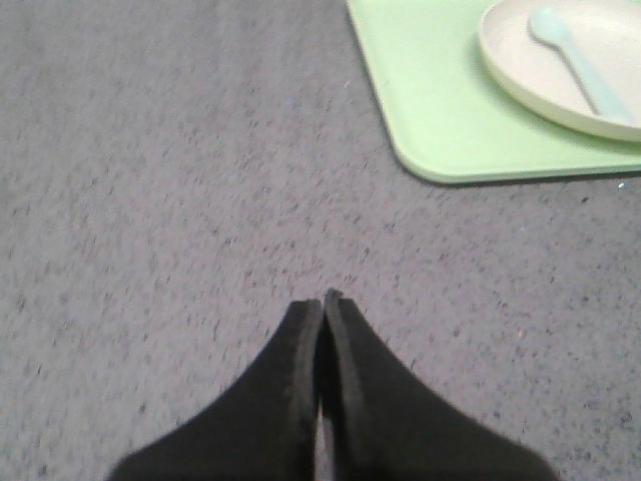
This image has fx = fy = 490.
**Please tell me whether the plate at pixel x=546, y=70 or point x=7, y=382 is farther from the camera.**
the plate at pixel x=546, y=70

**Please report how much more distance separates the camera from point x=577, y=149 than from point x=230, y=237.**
6.9 centimetres

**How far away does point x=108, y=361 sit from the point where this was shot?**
22.6 centimetres

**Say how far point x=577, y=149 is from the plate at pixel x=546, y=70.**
10.2 centimetres

